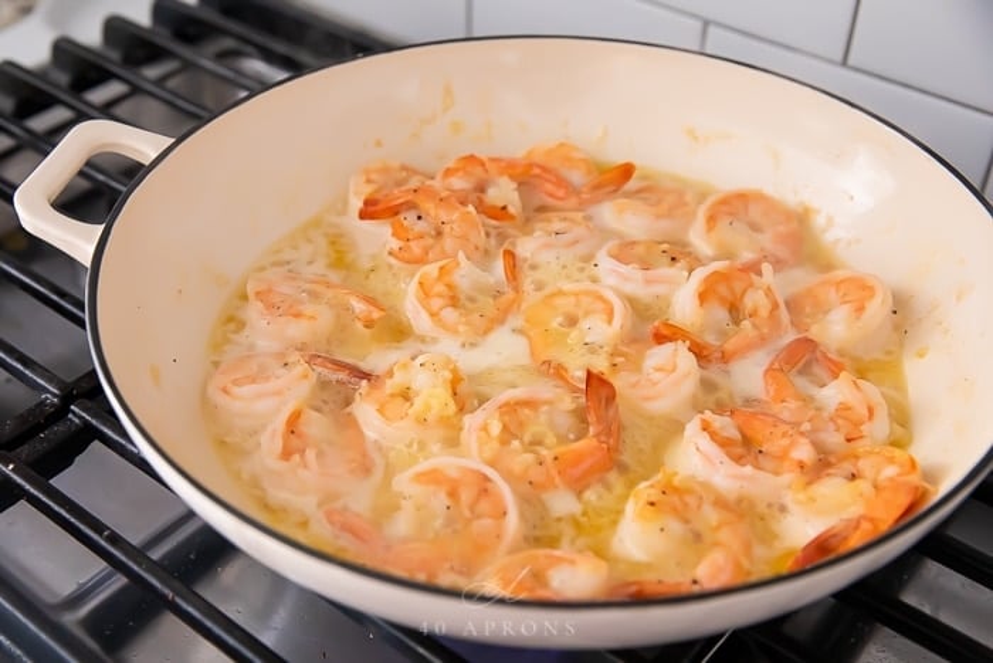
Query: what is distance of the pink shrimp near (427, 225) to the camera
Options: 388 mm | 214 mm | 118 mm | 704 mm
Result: 704 mm
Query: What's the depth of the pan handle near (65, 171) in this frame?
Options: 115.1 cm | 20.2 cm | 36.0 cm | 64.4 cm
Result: 64.4 cm
